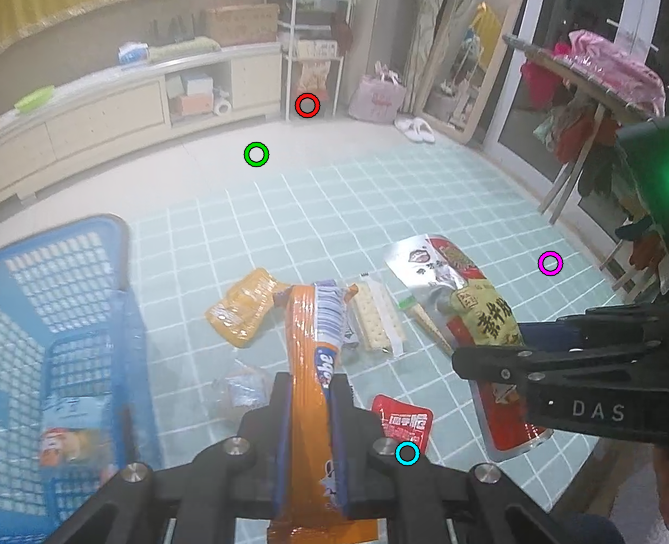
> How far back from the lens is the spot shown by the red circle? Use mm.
approximately 1571 mm
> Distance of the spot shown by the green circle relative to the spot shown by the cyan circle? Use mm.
approximately 1434 mm
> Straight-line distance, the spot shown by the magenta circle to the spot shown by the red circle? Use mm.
approximately 1473 mm
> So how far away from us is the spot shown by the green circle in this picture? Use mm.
approximately 1347 mm
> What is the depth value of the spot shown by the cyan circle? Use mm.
approximately 70 mm
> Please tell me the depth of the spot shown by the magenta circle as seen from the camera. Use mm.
approximately 467 mm
